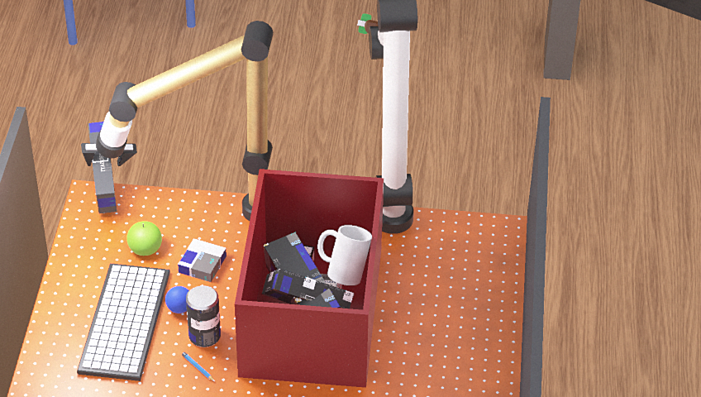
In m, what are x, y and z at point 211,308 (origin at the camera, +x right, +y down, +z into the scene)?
(-0.279, 0.220, 3.621)

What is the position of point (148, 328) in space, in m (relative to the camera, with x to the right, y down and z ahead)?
(-0.415, 0.268, 3.713)

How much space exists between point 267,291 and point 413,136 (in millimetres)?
1888

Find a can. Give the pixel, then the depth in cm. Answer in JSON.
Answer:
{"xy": [203, 316], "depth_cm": 363.0}

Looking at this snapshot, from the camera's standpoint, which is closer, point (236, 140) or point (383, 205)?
point (383, 205)

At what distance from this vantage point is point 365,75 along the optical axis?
562.8 centimetres

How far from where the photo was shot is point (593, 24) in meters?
5.822

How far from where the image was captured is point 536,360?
127.77 inches

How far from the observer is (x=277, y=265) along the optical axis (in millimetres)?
3651

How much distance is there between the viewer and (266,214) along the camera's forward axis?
12.591 ft

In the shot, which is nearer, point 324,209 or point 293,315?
point 293,315

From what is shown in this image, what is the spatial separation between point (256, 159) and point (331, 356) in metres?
0.496

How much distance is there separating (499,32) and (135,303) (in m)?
2.350

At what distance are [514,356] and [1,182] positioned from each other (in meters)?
1.123

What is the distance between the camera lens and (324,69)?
222.23 inches

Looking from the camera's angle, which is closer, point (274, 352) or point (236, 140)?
point (274, 352)

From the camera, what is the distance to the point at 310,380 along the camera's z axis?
3.633 meters

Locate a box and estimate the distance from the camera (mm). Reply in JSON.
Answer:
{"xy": [102, 174], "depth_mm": 3890}

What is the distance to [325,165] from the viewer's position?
533.9 centimetres
